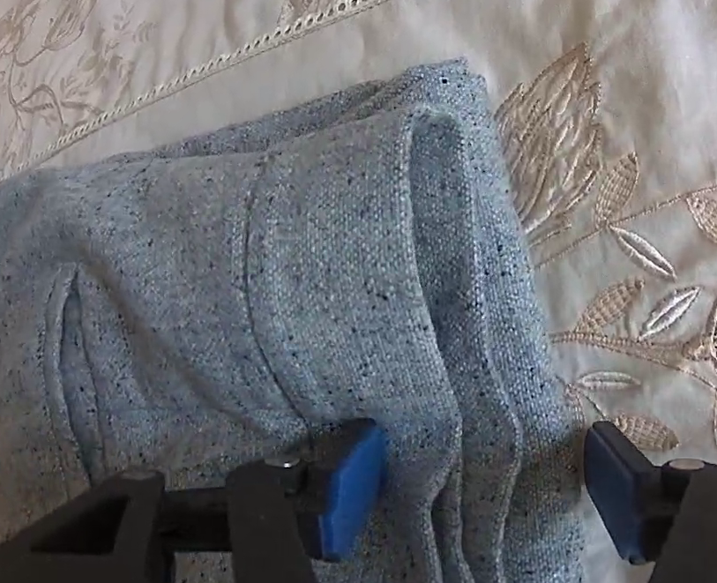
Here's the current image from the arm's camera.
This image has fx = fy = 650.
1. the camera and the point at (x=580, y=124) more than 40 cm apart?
No
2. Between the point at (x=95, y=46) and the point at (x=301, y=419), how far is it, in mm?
Straight line: 248 mm.
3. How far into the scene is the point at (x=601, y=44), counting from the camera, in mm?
Its depth is about 163 mm.
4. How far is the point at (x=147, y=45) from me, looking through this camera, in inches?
The depth is 10.7 in.
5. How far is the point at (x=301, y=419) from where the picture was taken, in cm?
That's 14.5 cm.
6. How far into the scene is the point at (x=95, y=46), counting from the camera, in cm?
29.8 cm or so.
